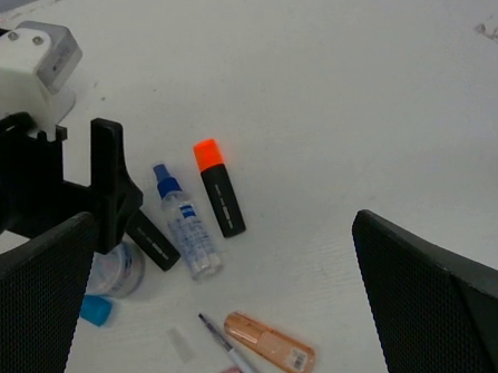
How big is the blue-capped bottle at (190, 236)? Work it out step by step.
True size ≈ 12.9 cm
Edge pixels: (154, 165), (210, 276)
Size in pixels = √((210 − 154)² + (276 − 165)²) = 124 px
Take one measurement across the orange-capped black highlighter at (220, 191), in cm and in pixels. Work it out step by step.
True size ≈ 10.4 cm
Edge pixels: (203, 142), (235, 235)
Size in pixels = √((235 − 203)² + (235 − 142)²) = 98 px
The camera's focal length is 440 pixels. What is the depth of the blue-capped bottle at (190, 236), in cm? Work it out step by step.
Distance = focal length × true size / size in pixels = 440 × 12.9 / 124 = 45.8 cm
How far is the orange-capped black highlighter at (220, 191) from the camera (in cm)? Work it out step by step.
Distance = focal length × true size / size in pixels = 440 × 10.4 / 98 = 46.7 cm
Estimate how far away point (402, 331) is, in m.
0.111
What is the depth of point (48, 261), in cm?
11.3
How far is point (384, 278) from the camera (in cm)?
12.3
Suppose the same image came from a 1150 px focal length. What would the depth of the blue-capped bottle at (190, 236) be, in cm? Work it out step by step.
Distance = focal length × true size / size in pixels = 1150 × 12.9 / 124 = 119.6 cm
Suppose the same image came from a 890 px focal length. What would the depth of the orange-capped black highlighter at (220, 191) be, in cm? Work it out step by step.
Distance = focal length × true size / size in pixels = 890 × 10.4 / 98 = 94.4 cm
